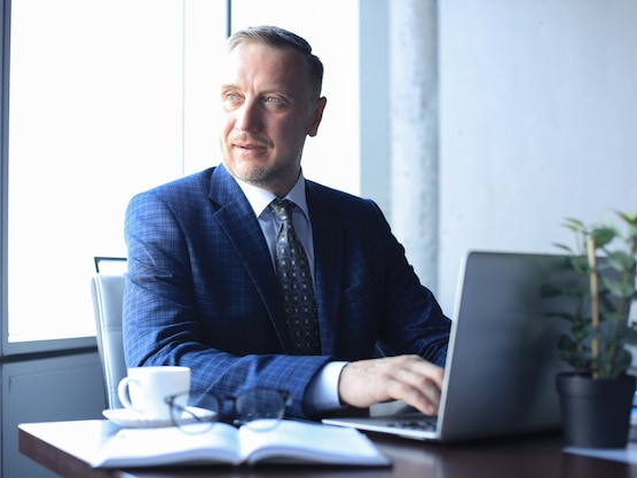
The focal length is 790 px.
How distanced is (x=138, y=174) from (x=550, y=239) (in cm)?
176

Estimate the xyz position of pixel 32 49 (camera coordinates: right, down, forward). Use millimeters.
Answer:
(-895, -592, 2471)

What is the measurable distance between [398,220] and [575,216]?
83 cm

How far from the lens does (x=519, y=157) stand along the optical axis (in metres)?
3.53

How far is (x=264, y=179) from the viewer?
6.65 feet

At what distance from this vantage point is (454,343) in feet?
3.41

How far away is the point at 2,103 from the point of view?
2.21 m

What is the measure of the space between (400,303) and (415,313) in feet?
0.18

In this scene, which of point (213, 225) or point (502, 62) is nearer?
point (213, 225)

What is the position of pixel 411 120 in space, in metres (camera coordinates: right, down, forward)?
(0.45, -0.56, 3.80)

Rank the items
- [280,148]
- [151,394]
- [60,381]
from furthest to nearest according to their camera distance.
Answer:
1. [60,381]
2. [280,148]
3. [151,394]

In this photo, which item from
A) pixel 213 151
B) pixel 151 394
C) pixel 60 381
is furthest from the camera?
pixel 213 151

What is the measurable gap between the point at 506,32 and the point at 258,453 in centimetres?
304

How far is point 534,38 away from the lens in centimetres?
350

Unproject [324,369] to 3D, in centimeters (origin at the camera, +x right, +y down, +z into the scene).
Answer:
(1, 22, 134)

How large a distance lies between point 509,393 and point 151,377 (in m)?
0.54

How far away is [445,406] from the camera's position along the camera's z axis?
1.07 meters

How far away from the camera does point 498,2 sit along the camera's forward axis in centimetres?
361

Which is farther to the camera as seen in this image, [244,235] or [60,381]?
[60,381]

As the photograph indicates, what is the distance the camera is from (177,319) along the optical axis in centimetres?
160

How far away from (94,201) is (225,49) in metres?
0.95

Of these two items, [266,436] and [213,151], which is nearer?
[266,436]

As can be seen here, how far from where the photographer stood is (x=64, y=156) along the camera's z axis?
2.64 metres
